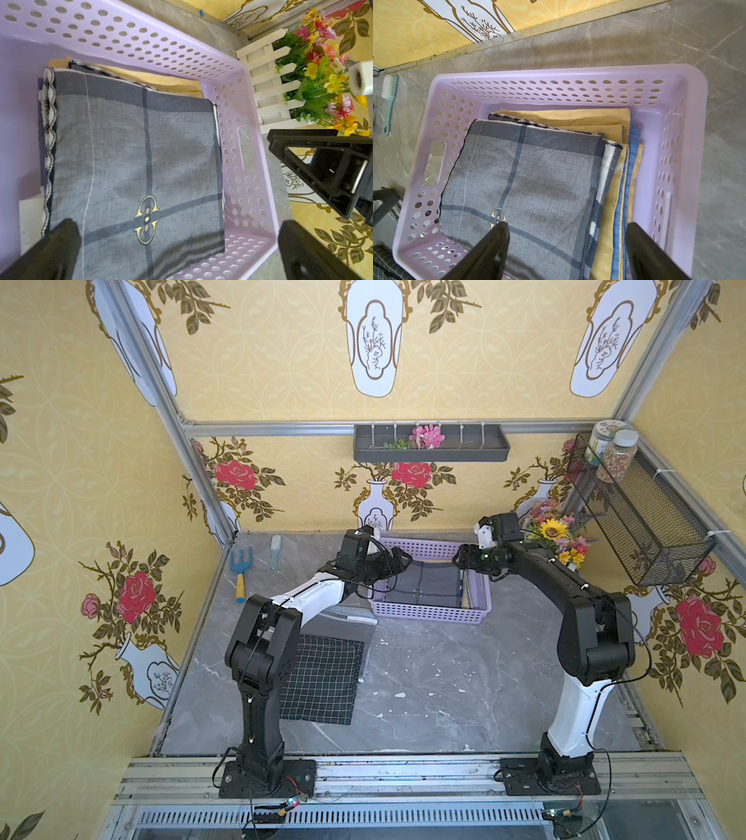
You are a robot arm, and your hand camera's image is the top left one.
distance, fingertips to the folded grey checked pillowcase at pixel (133, 157) (millimetres) = 117
